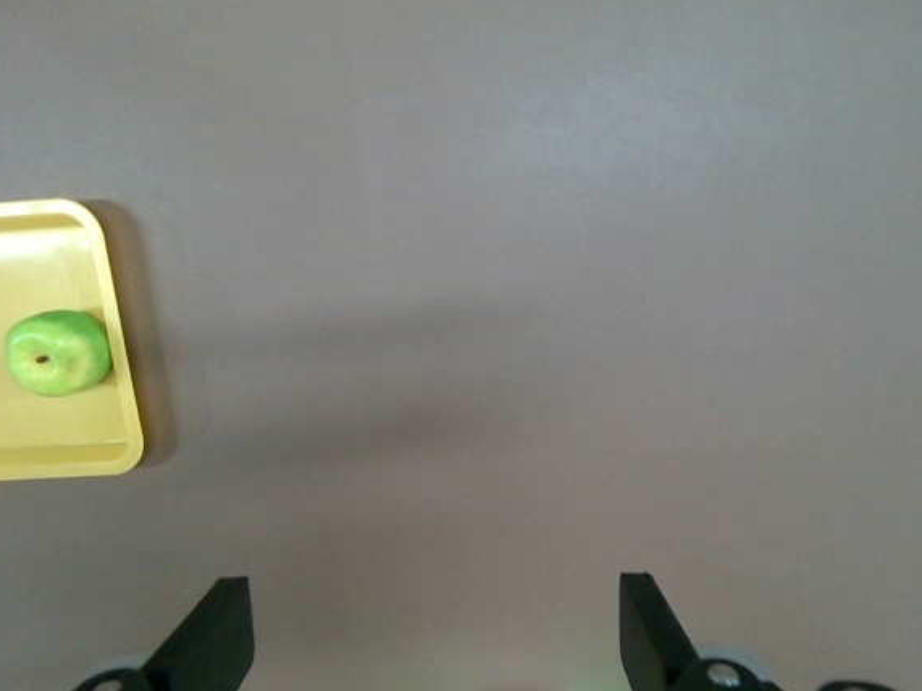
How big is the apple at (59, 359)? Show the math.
True size ~ 7.5 cm
Edge pixels: (47, 311), (68, 394)
Size in the image = sqrt((68 - 47)**2 + (394 - 311)**2) = 86 px
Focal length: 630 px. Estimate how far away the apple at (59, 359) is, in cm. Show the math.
Depth = focal length * true size / size in the image = 630 * 7.5 / 86 = 54.9 cm
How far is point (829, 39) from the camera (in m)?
0.51
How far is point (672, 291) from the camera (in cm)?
56.9
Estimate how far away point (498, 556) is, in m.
0.64
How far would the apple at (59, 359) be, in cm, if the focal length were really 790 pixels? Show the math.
Depth = focal length * true size / size in the image = 790 * 7.5 / 86 = 68.9 cm
